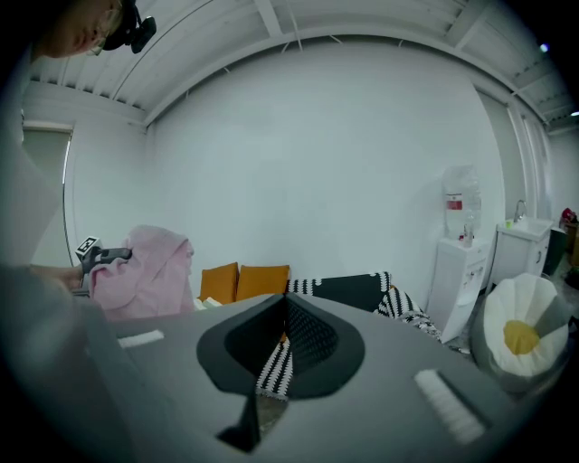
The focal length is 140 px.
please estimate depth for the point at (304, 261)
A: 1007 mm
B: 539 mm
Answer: A
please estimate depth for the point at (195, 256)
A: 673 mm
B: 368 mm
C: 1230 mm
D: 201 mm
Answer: C
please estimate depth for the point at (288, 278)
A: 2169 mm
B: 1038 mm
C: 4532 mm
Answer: B
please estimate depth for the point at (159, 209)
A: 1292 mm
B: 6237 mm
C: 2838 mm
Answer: A
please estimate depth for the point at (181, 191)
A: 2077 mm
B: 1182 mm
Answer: B
